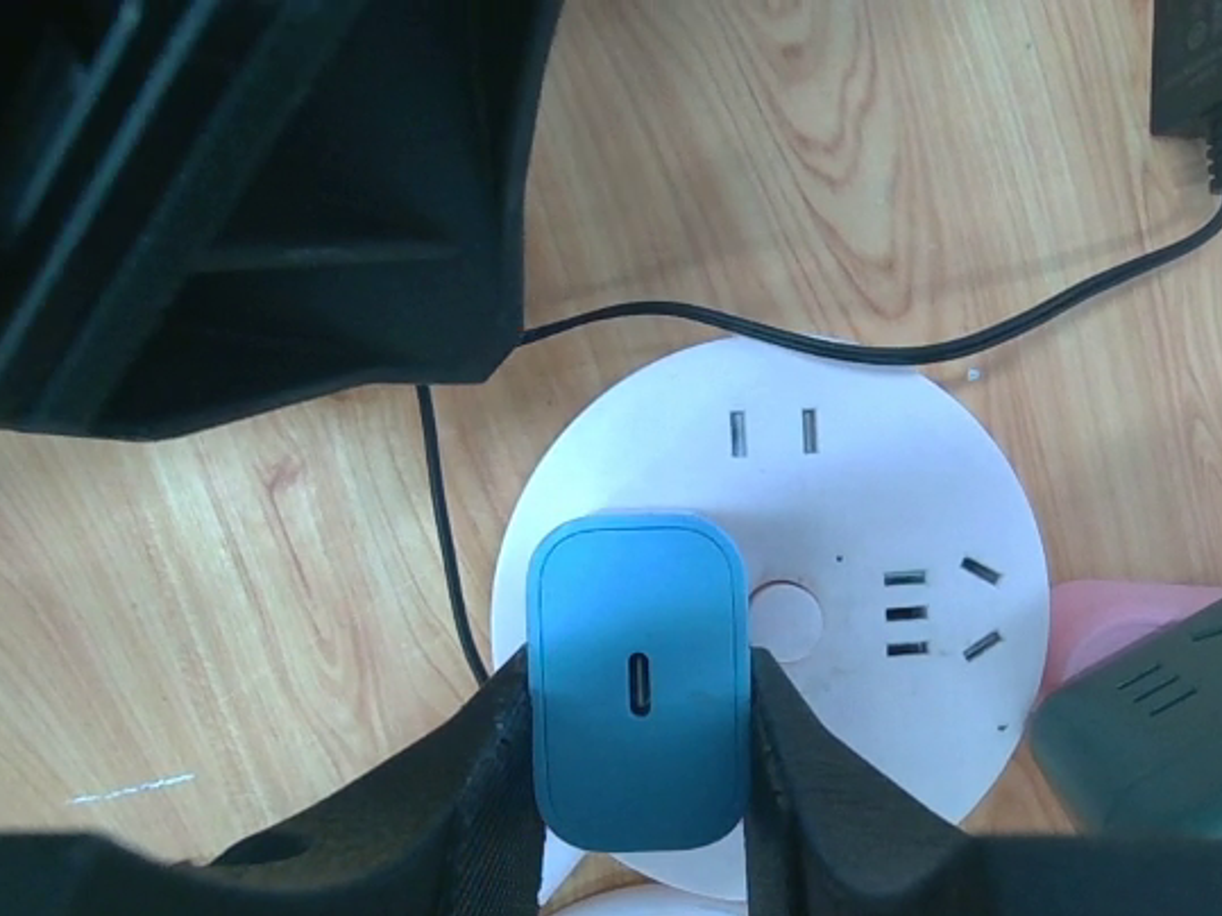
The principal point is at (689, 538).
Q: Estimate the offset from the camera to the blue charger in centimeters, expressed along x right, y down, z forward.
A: (-0.7, 0.6, 12.0)
